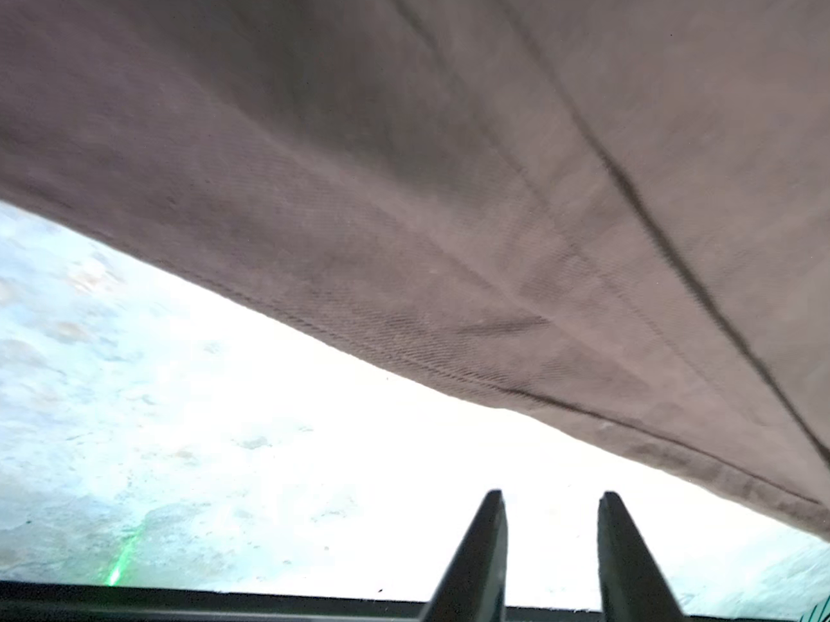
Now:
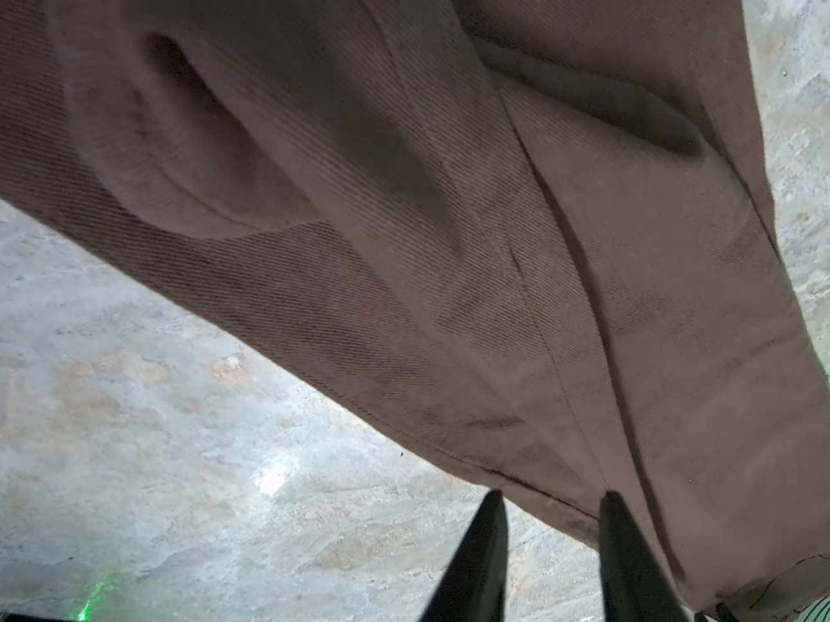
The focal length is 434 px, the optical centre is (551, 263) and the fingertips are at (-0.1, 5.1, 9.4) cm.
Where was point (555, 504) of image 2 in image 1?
[611, 426]
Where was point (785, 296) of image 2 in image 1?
out of view
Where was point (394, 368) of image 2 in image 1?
[320, 256]
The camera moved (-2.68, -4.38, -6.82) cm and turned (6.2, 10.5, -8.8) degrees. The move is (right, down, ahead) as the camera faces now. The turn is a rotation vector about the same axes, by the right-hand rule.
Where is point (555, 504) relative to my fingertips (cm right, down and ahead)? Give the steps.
Match in image 1: (611, 426)
Lens distortion: small
With the camera's turn undone = (611, 426) rotated by (-6.2, -10.5, 8.8) degrees = (502, 483)
Parallax in x = 502 - 555 = -53 px
Pixels from centre = 502 - 551 = -49 px
Depth = (focal length × move right - pixels from centre × move ahead) / parallax = (434 × (-2.68) - (-49) × (-6.82)) / (-53) = (-1163.12 - 334.18) / (-53) = -1497.3 / (-53) = 28.3 cm
Right of the camera ≈ 0.2 cm
Down from the camera ≈ 14.6 cm
From the fingertips = (right, down, depth) - fingertips = (0.2, 14.6, 28.3) - (-0.1, 5.1, 9.4) = (0.3, 9.5, 18.9) cm
If I closed now, would that point be between the fingertips? no
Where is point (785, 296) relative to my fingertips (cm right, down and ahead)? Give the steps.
Match in image 1: out of view, so can't triangulate
Depth ≈ 27.6 cm
Right of the camera ≈ 14.9 cm
Down from the camera ≈ 1.9 cm
From the fingertips = (right, down, depth) - fingertips = (14.9, 1.9, 27.6) - (-0.1, 5.1, 9.4) = (15.0, -3.2, 18.2) cm
If I closed now, would that point be between the fingertips? no
